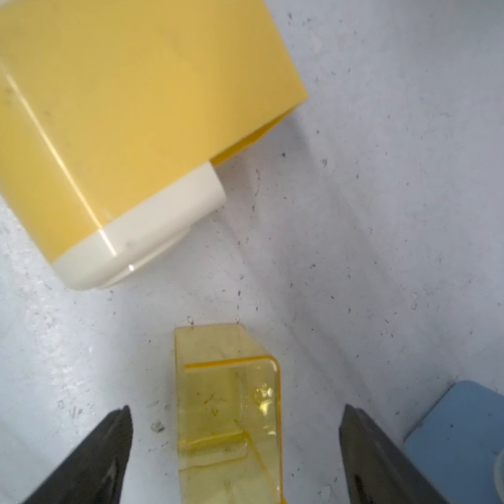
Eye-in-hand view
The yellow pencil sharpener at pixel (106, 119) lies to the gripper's left.
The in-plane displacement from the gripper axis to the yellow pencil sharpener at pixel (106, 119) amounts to 3.0 centimetres to the left and 8.3 centimetres up.
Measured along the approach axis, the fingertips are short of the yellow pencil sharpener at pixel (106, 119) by 1.1 centimetres.
